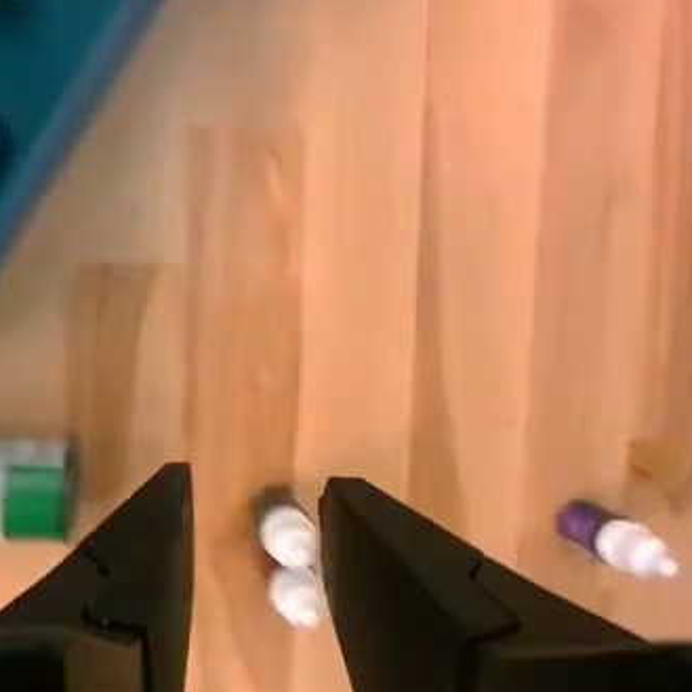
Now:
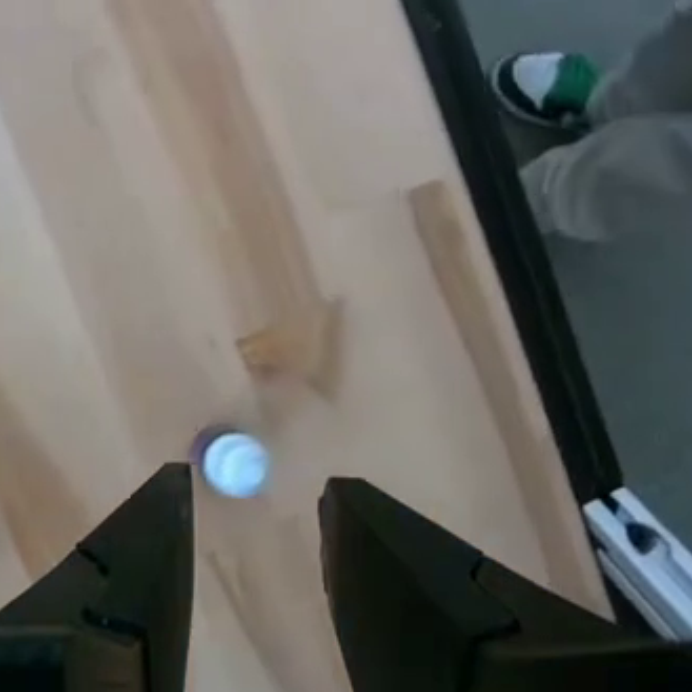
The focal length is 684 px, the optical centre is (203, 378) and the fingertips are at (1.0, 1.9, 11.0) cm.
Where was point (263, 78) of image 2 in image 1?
out of view
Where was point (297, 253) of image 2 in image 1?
out of view
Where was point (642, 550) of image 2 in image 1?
out of view
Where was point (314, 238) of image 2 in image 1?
out of view
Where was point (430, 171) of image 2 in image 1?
out of view
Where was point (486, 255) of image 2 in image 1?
out of view
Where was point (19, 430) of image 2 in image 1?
[447, 444]
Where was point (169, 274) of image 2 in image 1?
[604, 372]
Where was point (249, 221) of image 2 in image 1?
[679, 362]
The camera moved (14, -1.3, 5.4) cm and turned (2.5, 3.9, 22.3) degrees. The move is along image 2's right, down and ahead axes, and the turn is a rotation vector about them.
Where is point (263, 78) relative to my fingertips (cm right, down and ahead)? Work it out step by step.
Match in image 1: out of view, so can't triangulate
Depth by eye ≈ 22.6 cm
Right of the camera = (x - centre x) * depth / focal length = (263 - 203) * 22.6 / 684 = 2.0 cm
Down from the camera = (y - centre y) * depth / focal length = (78 - 378) * 22.6 / 684 = -9.9 cm
Offset = (right, down, depth) - fingertips = (2.0, -9.9, 22.6) - (1.0, 1.9, 11.0) = (1.0, -11.8, 11.6) cm
Between the fingers? no
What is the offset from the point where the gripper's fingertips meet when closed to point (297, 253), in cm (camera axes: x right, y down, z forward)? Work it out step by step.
Match in image 1: out of view, so can't triangulate
Depth by eye ≈ 23.0 cm
Right of the camera = (x - centre x) * depth / focal length = (297 - 203) * 23.0 / 684 = 3.2 cm
Down from the camera = (y - centre y) * depth / focal length = (253 - 378) * 23.0 / 684 = -4.2 cm
Offset = (right, down, depth) - fingertips = (3.2, -4.2, 23.0) - (1.0, 1.9, 11.0) = (2.2, -6.1, 12.0) cm
Between the fingers? no
